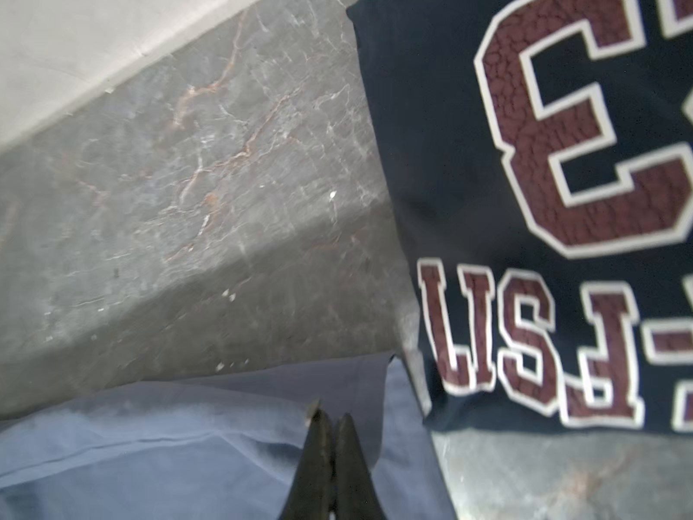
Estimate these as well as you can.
(1) What depth does the camera see the point at 564,315 at? Roughly is fine. Reply in plain English.
Solution: 12 centimeters or so.
(2) Tell me how far into the scene the point at 491,186 sits, measured from the camera. Roughly is fine. Reply in plain English.
Solution: 14 centimeters or so.
(3) At what distance from the camera does the point at 531,46 appear? Roughly is fine. Reply in plain English.
Solution: Estimated at 13 centimeters.
